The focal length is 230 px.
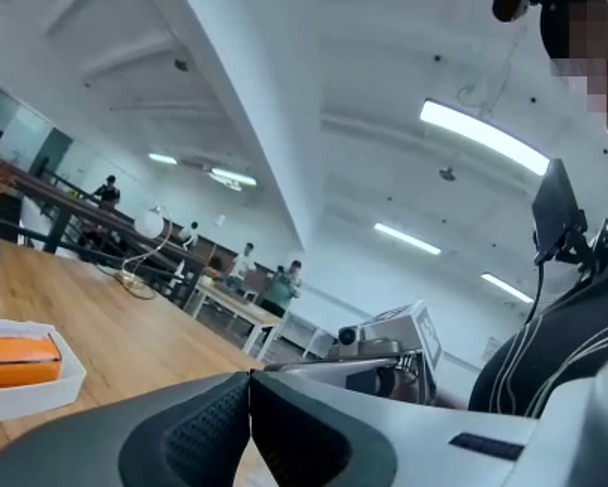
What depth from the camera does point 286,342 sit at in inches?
189.87

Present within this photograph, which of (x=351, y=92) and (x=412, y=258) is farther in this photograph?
(x=412, y=258)

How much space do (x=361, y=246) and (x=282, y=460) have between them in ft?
17.433

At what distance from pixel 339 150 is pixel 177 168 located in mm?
4445

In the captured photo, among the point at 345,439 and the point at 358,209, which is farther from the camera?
the point at 358,209

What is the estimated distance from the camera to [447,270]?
494.8 centimetres

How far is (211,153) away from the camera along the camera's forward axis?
4.825 metres

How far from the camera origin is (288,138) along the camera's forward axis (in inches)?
98.32

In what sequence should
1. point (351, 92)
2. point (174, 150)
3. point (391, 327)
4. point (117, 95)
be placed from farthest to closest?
point (174, 150)
point (117, 95)
point (351, 92)
point (391, 327)

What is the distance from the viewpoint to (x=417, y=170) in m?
3.269

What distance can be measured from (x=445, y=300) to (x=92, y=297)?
583.1 centimetres

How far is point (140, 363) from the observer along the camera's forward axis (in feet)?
1.307

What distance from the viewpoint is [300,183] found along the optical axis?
133.78 inches

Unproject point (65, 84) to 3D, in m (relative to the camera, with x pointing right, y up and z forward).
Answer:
(-4.585, 3.527, 2.483)

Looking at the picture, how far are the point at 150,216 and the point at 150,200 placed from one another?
533.5cm

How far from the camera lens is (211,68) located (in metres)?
1.252

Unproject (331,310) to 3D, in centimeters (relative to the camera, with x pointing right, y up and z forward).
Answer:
(63.0, -144.5, 487.8)

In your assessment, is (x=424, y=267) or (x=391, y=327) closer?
(x=391, y=327)

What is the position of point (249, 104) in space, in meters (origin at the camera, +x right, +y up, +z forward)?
(-0.385, 1.128, 1.638)

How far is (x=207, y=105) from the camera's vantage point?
341.1cm

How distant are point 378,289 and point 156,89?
5980mm

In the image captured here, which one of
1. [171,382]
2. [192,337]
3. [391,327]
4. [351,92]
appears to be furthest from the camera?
[351,92]

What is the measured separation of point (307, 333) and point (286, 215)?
278.6 cm
